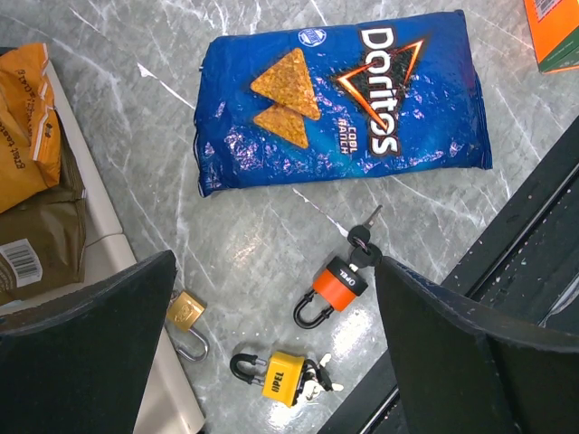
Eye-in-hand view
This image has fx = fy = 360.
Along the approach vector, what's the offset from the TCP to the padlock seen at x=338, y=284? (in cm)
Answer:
about 9.9 centimetres
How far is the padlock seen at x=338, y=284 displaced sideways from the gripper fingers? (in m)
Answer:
right by 0.056 metres
